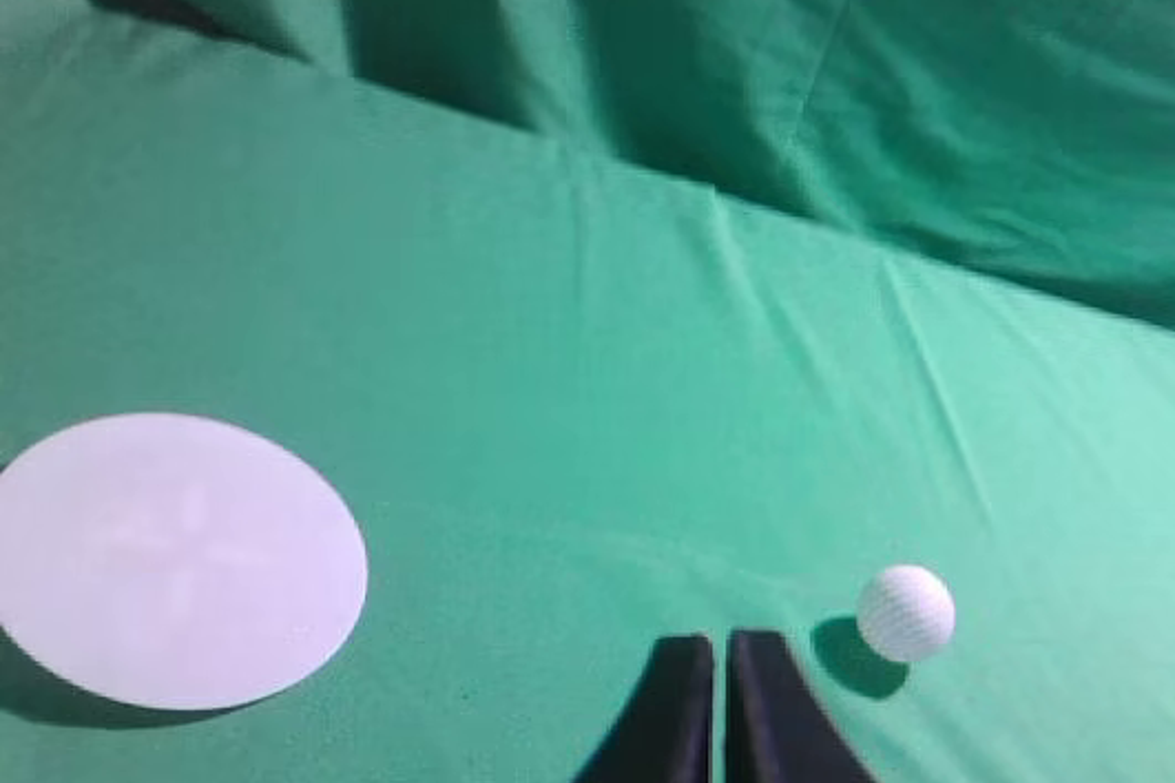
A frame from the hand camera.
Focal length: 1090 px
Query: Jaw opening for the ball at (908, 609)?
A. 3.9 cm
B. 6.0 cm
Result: A
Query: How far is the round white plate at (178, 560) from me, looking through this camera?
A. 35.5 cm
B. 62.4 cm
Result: A
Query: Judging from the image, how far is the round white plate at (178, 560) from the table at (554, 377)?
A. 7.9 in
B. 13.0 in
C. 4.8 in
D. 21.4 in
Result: A
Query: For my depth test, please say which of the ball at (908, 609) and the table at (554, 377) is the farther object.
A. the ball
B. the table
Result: B
